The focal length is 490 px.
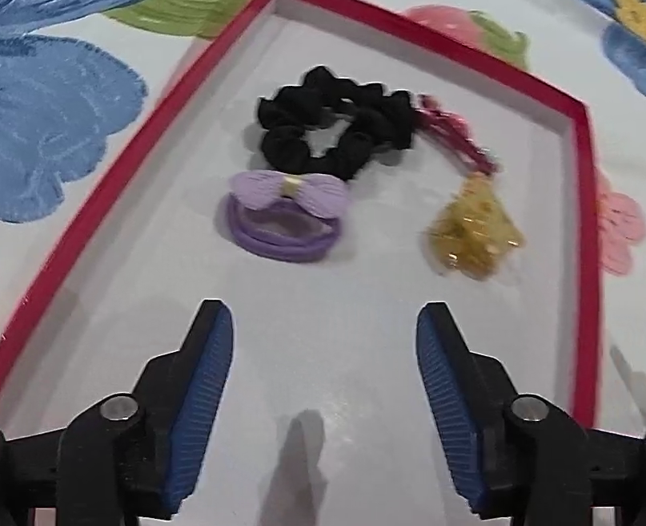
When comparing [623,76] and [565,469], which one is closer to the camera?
[565,469]

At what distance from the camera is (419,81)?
0.891 ft

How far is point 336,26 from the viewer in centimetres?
27.1

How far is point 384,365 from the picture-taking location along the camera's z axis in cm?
19.5

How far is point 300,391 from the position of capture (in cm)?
18.2

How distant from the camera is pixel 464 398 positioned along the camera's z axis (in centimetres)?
8.6

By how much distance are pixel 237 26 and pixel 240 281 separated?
138 millimetres

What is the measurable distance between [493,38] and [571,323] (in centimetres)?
20.1

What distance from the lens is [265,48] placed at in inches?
9.86

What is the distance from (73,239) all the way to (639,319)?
0.928 ft

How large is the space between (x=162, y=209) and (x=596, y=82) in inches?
12.67

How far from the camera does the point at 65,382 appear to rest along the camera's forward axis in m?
0.16

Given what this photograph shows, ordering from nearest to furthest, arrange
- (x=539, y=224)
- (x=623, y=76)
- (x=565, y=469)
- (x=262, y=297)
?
(x=565, y=469)
(x=262, y=297)
(x=539, y=224)
(x=623, y=76)

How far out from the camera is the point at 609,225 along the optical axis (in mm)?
263

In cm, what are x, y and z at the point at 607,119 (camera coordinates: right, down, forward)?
(20.7, -9.6, 30.4)

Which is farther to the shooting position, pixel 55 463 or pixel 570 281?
pixel 570 281

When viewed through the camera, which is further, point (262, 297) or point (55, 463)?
point (262, 297)

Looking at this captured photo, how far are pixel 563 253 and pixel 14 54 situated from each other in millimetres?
302

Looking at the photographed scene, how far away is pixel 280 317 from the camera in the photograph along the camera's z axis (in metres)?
0.19

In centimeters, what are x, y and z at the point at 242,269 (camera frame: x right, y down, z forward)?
(-3.2, 0.3, 19.7)

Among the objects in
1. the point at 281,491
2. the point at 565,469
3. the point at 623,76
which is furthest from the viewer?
the point at 623,76

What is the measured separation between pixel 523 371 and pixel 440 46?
0.19 meters

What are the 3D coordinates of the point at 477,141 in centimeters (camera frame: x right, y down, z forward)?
(8.8, -6.7, 26.4)
